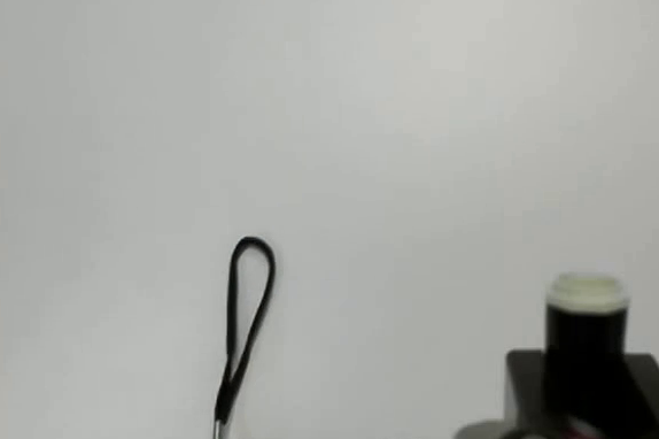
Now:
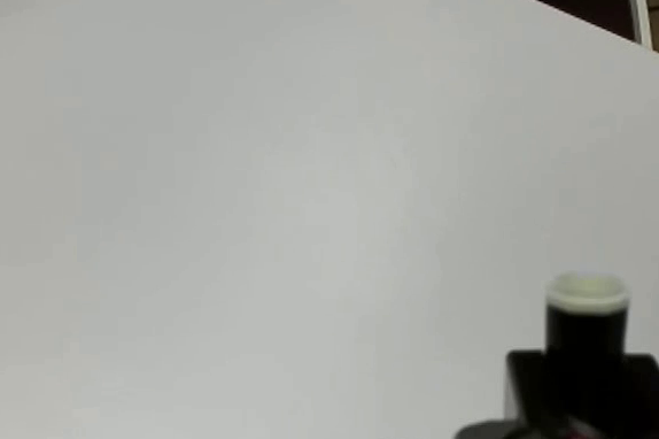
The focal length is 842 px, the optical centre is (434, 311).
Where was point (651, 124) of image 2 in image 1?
out of view
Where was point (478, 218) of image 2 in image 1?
out of view
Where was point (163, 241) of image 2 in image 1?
out of view
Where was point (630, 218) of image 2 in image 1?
out of view
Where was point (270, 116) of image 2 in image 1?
out of view
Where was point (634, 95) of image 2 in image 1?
out of view
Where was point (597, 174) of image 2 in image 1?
out of view
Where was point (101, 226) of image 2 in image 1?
out of view
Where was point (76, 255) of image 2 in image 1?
out of view
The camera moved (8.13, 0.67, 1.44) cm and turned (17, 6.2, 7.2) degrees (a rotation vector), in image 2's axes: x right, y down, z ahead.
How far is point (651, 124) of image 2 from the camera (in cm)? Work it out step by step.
In image 1: out of view, so can't triangulate
Estimated depth ≈ 60.8 cm
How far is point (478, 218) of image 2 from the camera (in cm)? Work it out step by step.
In image 1: out of view, so can't triangulate
Estimated depth ≈ 51.0 cm
